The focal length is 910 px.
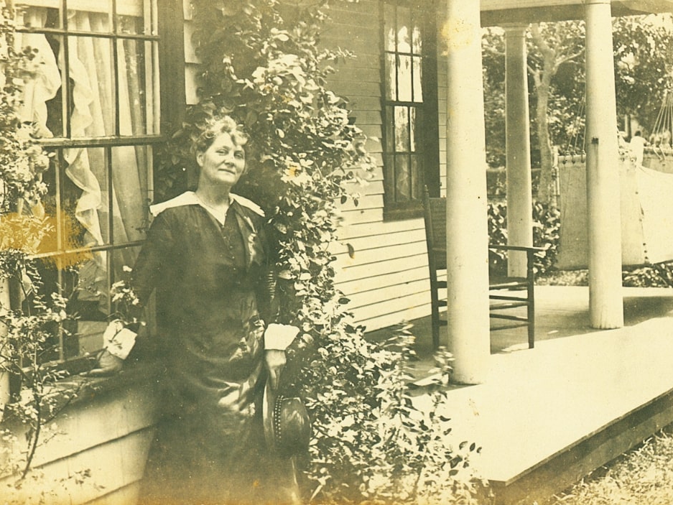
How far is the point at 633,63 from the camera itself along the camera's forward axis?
32.9 feet

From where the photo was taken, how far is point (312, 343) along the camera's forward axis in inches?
167

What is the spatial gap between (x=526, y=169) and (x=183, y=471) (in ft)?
19.6

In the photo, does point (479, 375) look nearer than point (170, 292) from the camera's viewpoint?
No

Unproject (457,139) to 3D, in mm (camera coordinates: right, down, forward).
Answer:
(666, -627, 5080)

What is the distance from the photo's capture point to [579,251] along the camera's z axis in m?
7.09

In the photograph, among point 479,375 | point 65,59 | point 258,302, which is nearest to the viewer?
point 65,59

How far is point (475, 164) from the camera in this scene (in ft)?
16.7

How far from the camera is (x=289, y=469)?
410 centimetres

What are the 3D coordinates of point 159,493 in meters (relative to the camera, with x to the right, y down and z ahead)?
(-0.75, 1.02, 3.85)

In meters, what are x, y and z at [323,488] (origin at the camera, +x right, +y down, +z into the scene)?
(-0.06, 1.06, 4.13)

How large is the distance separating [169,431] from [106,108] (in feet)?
4.52

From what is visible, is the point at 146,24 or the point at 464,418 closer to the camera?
the point at 146,24

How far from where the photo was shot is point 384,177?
24.0 ft

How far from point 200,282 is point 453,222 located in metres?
1.81

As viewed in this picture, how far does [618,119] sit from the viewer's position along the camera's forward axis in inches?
462

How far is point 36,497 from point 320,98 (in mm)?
2159

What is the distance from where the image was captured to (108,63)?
3.65 meters

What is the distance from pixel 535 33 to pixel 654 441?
9060 millimetres

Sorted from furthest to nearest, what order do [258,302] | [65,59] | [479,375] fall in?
1. [479,375]
2. [258,302]
3. [65,59]

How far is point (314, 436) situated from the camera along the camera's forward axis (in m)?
4.21

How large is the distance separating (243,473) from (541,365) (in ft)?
8.46

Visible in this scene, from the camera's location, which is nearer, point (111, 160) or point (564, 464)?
point (111, 160)
